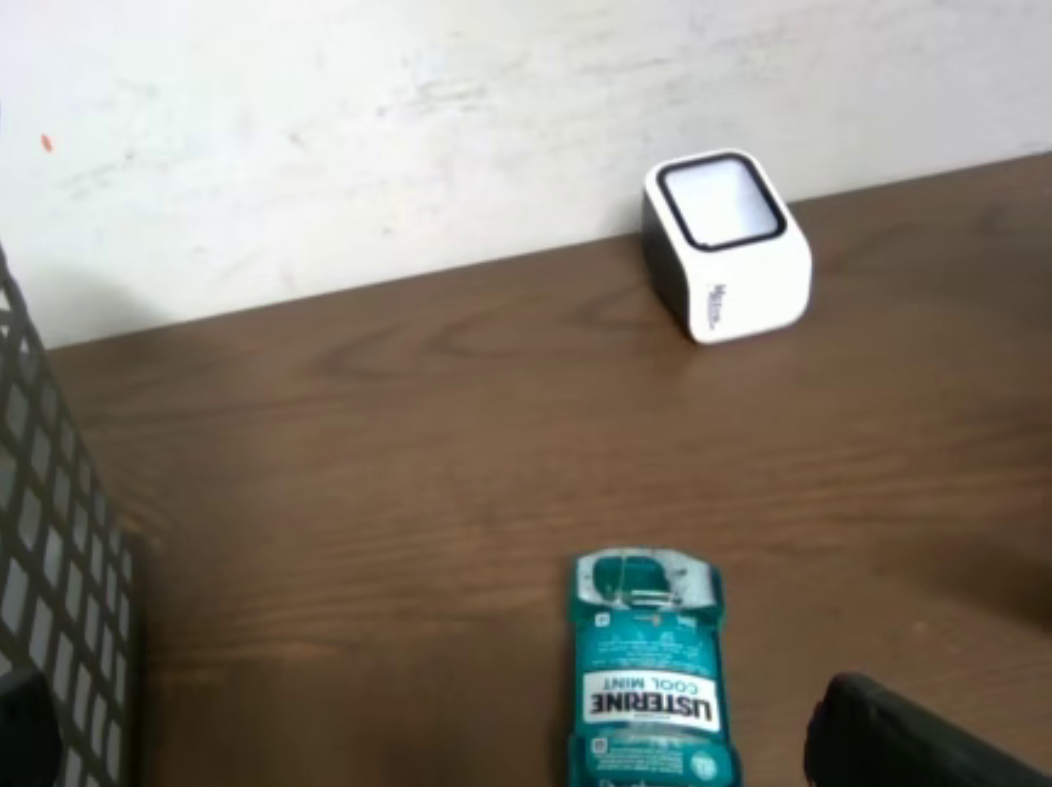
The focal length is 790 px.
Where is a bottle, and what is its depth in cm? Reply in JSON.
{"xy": [654, 773], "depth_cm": 31.9}
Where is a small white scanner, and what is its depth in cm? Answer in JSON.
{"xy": [725, 246], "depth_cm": 53.0}
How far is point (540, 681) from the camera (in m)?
0.395
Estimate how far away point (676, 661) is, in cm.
35.5
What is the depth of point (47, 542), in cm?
31.0
